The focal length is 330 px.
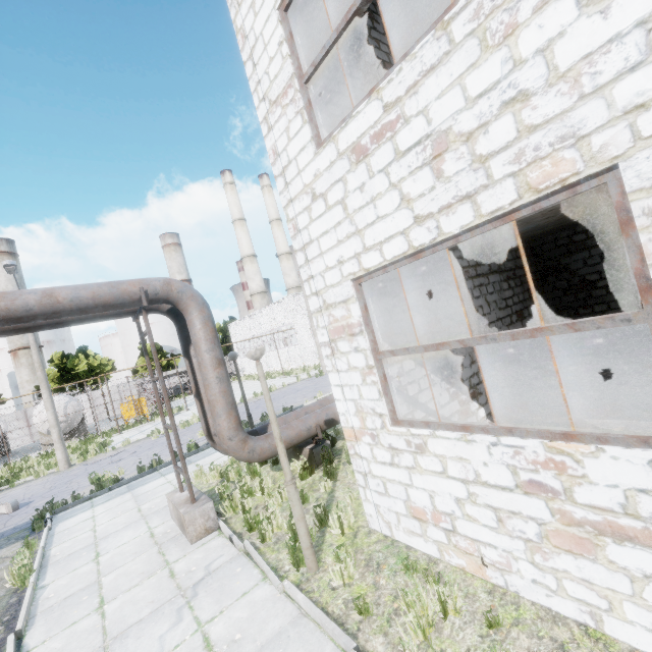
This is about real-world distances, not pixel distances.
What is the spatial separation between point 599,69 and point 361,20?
23.6 feet

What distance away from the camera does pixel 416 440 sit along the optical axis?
4.23 meters

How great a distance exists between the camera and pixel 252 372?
44438mm

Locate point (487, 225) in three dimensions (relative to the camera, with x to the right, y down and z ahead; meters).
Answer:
(1.52, -0.95, 3.07)

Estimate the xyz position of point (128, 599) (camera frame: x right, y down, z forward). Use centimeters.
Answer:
(-315, 437, 521)

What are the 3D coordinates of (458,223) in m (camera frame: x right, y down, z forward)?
(1.32, -1.02, 3.24)

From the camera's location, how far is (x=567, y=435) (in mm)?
2902

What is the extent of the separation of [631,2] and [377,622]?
19.0 ft

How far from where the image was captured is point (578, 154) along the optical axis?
2.44 m

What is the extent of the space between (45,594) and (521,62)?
10.3 metres

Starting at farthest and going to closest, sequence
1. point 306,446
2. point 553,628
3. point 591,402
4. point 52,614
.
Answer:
point 306,446 → point 591,402 → point 52,614 → point 553,628

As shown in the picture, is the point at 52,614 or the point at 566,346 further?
the point at 566,346

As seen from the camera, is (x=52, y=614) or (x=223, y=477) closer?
(x=52, y=614)

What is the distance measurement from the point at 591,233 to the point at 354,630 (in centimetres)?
1146

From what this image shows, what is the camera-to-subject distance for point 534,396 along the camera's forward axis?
806 centimetres

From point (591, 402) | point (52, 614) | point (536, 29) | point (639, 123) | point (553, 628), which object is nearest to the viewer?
point (639, 123)

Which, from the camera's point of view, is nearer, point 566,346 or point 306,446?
point 306,446

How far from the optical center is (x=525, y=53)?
257 cm

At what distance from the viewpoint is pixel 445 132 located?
3162 mm

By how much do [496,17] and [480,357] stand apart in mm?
6489

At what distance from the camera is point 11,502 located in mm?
11656

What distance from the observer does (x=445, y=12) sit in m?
2.99

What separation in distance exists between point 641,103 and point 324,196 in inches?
129
